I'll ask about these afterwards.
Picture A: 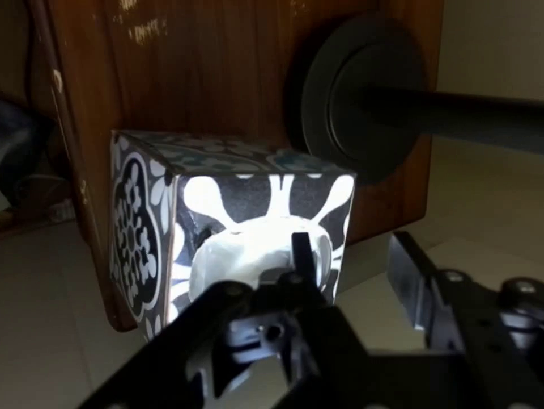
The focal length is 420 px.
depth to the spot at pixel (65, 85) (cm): 26.1
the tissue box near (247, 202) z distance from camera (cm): 18.1
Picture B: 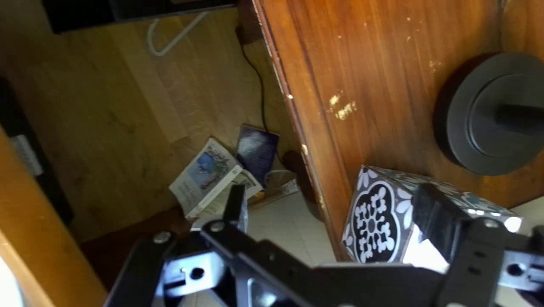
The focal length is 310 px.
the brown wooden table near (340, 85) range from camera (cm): 35.6
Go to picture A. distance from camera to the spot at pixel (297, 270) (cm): 13.1
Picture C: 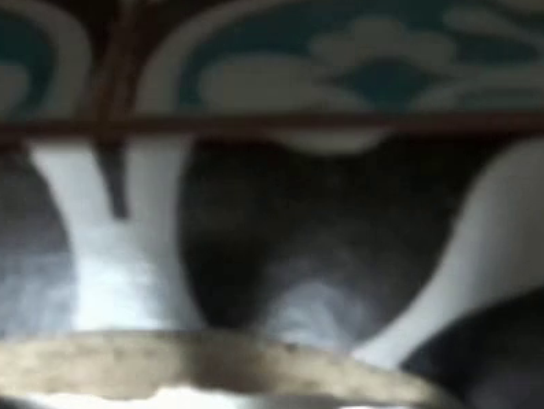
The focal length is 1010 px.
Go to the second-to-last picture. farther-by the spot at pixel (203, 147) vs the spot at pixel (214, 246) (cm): 80.7
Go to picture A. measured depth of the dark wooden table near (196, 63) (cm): 30.0
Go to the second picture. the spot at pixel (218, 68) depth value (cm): 86.7
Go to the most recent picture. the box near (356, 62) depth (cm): 11.8
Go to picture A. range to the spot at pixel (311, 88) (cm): 32.5
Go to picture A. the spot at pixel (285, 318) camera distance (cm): 11.1
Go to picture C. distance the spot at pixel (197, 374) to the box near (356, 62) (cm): 4.1
